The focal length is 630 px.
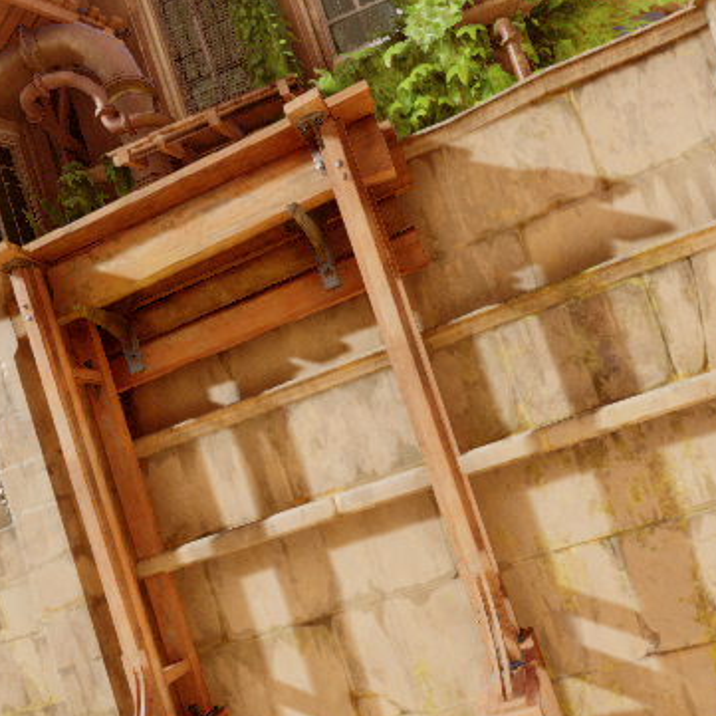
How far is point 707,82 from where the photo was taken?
3.26 meters

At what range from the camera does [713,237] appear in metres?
3.09

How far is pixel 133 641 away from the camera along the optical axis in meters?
2.99

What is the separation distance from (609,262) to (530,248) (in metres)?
0.40

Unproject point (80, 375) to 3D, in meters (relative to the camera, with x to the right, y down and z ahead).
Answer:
(-1.49, 0.12, 3.44)

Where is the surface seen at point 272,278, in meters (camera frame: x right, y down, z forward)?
(-0.47, -0.40, 3.59)

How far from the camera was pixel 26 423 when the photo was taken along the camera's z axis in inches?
135

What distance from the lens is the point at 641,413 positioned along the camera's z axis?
2.94 meters

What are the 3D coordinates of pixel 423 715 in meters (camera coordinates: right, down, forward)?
(0.35, 1.88, 3.09)

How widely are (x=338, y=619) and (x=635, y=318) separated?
2.16m

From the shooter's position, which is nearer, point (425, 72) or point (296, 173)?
point (296, 173)

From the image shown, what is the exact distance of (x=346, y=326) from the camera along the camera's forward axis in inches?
138

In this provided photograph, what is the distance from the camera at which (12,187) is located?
381 inches

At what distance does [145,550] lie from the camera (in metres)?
3.43

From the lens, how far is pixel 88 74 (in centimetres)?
967

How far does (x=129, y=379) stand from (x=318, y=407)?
1144 mm

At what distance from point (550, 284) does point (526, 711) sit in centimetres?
197

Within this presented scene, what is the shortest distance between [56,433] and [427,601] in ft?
7.28

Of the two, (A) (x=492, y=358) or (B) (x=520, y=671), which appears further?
(A) (x=492, y=358)

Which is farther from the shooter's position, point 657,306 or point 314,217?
point 314,217

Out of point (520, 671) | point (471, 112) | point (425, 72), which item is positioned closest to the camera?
point (520, 671)

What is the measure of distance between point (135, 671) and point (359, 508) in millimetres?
1382

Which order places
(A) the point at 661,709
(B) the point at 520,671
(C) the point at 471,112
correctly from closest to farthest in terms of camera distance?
(B) the point at 520,671, (A) the point at 661,709, (C) the point at 471,112
